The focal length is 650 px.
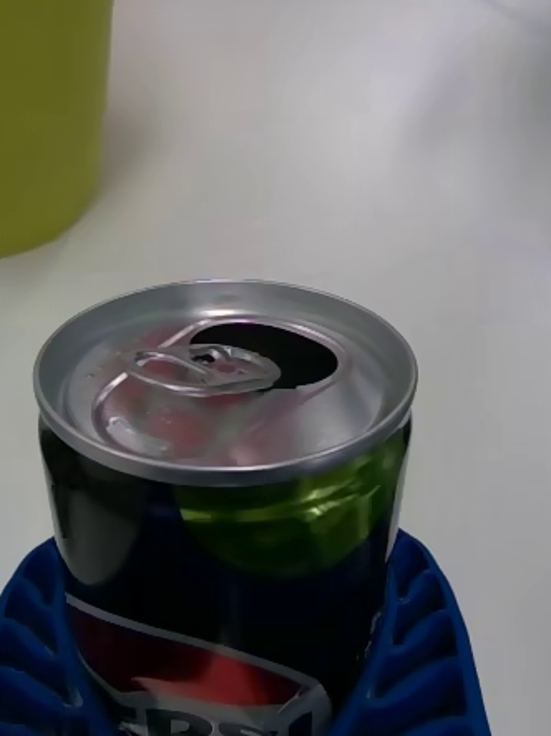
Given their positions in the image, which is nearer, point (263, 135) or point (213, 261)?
point (213, 261)

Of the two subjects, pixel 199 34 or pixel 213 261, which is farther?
pixel 199 34

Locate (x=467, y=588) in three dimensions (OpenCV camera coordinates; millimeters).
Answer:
(102, 118, 362)

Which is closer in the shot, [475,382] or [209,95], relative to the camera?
[475,382]

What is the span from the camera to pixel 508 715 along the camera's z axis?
1.110 feet

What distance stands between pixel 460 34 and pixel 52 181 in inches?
17.12

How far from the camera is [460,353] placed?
1.416 ft

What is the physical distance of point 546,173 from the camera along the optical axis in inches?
20.74

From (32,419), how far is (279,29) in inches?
15.98

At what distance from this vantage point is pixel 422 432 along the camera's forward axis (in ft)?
1.31

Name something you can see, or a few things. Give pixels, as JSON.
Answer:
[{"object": "can", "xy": [228, 492]}]

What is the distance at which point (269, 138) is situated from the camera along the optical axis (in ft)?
1.61

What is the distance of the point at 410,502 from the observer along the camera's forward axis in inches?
14.91

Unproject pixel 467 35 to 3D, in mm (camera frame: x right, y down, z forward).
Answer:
(178, -309, 597)

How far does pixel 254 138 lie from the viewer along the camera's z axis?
0.49 metres

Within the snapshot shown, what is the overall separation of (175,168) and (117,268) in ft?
0.32

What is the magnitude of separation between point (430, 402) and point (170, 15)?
1.294 ft

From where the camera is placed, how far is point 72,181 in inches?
14.65
